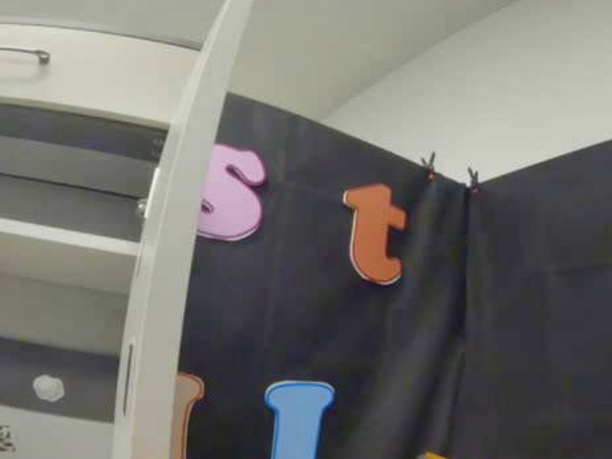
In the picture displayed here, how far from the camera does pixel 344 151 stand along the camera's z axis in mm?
1127

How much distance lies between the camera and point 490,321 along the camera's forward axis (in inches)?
40.10

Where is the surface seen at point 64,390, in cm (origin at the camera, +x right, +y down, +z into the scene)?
(-39.0, 27.9, 55.9)

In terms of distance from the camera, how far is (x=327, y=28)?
6.935 feet

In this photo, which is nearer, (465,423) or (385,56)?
(465,423)

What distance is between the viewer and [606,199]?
86.5 centimetres

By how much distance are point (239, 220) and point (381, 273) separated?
1.235ft

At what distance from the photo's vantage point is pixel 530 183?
3.641 feet

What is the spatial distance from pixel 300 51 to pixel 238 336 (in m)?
2.061

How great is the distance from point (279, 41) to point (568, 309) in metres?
2.113

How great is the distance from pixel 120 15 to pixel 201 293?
2.075 m

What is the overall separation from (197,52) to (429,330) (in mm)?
873

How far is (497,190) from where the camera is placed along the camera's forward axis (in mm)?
1214

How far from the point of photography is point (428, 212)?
46.70 inches

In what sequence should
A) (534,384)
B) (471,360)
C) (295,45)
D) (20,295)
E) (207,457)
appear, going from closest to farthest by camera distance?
(20,295) < (207,457) < (534,384) < (471,360) < (295,45)

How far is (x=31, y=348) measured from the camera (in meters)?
0.557

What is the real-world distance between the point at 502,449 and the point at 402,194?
0.804 m

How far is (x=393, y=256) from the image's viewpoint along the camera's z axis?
3.510ft

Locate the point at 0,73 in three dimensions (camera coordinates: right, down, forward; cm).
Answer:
(-38.5, -24.7, 41.4)

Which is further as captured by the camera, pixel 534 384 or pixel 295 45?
pixel 295 45

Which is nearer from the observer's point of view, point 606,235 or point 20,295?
point 20,295

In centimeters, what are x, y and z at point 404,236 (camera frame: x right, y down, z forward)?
(26.1, 1.8, 111.4)

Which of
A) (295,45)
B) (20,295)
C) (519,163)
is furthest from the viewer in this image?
(295,45)
